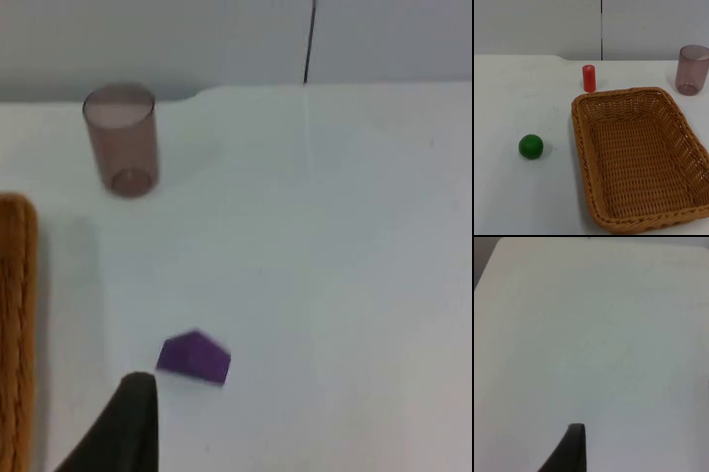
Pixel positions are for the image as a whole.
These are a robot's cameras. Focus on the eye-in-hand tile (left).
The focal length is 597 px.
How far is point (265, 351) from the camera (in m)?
0.501
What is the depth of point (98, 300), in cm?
54.5
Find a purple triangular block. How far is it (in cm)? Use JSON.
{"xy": [195, 356], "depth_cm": 46.7}
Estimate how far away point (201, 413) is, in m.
0.469
